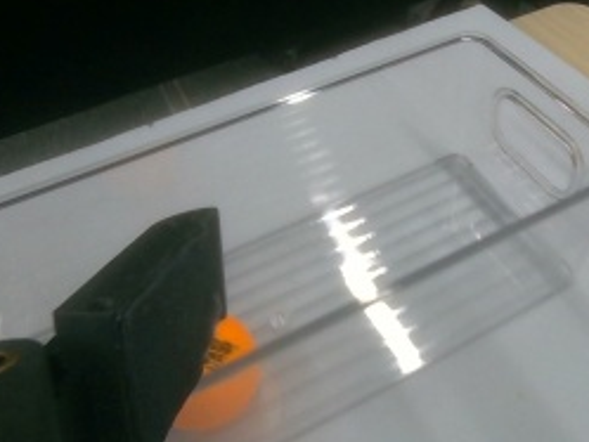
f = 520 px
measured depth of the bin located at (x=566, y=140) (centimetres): 18.5
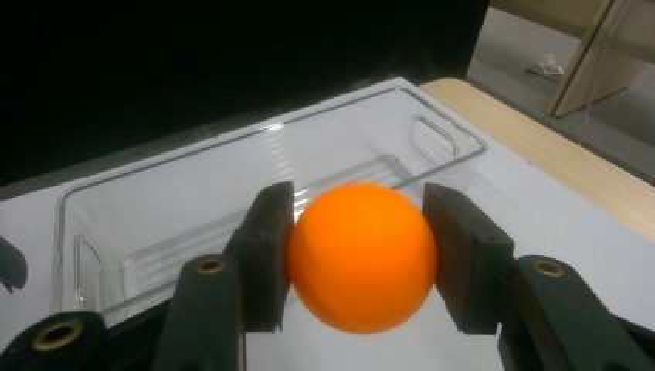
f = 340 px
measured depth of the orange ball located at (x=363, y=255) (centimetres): 7.5
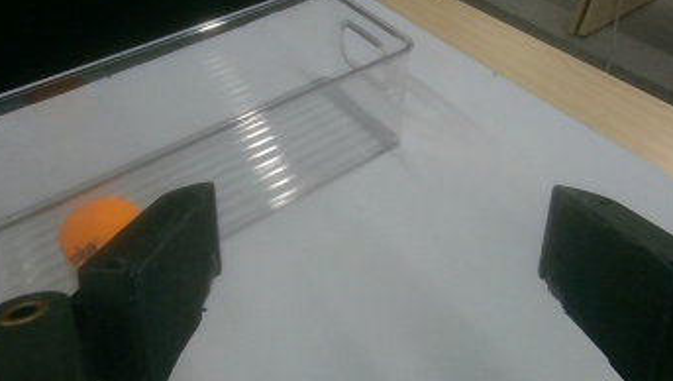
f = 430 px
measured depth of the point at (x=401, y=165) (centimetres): 27.1
